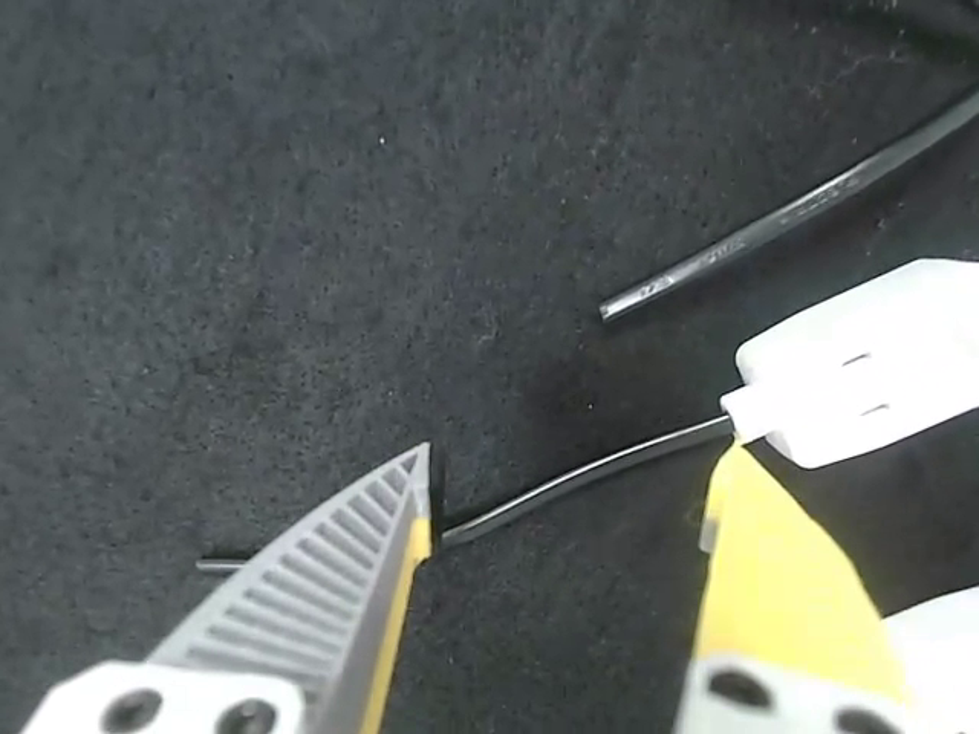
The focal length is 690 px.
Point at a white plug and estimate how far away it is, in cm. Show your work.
Pixel: (875, 366)
Edge pixels: (834, 298), (896, 441)
Apparent span = sqrt((896 - 834)^2 + (441 - 298)^2) = 156 px
True span: about 3.2 cm
Distance from the camera = focal length * true span / apparent span = 690 * 3.2 / 156 = 14.2 cm
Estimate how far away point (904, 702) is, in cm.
7.4
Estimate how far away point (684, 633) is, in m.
0.174
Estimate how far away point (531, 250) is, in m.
0.153
